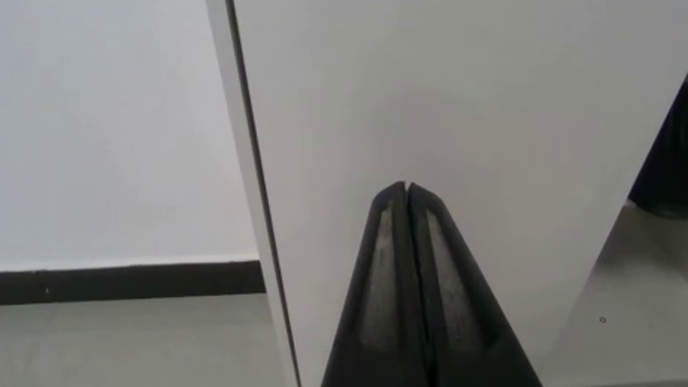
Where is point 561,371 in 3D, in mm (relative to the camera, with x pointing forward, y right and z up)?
(523, 243, -198)

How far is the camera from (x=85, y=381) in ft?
2.23

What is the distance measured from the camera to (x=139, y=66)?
0.54 metres

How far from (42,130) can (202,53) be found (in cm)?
22.3

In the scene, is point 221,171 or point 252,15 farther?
point 221,171

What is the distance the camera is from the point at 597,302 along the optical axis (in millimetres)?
586

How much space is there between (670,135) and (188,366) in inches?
25.88

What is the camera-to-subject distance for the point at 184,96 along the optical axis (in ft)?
1.86

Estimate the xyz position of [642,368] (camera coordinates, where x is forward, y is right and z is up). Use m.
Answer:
(0.521, 0.336, -0.196)

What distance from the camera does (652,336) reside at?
54.9 centimetres

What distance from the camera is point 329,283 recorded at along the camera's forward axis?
13.55 inches

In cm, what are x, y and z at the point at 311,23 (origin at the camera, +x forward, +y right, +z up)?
(22.8, -1.5, 7.7)

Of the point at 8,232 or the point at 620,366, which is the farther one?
the point at 8,232

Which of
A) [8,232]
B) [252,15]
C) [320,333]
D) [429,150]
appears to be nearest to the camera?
[252,15]

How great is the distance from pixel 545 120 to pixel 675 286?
0.48 metres

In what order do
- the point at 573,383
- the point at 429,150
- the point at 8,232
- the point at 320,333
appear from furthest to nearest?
the point at 8,232 > the point at 573,383 > the point at 320,333 > the point at 429,150

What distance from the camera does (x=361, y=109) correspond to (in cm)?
25.9

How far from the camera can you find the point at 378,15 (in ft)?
0.75

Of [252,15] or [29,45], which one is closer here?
[252,15]

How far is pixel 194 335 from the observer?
0.72 m

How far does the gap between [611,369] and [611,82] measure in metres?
0.40

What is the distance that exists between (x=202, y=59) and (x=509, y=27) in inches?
15.18

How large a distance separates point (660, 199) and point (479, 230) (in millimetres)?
188
